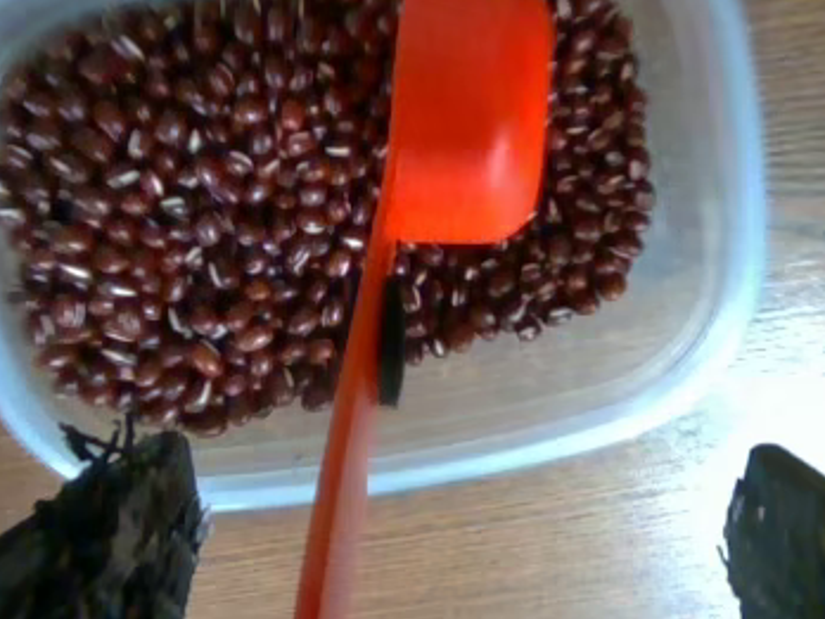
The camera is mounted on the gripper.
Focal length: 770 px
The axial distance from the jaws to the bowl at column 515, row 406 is 2.4 in.
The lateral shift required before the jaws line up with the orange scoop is 0.1 in to the left.
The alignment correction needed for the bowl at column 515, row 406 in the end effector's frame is 0.3 in to the right and 1.6 in down.
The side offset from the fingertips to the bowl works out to 0.3 in to the right.
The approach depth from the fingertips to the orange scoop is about 2.4 in.
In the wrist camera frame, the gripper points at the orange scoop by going up.
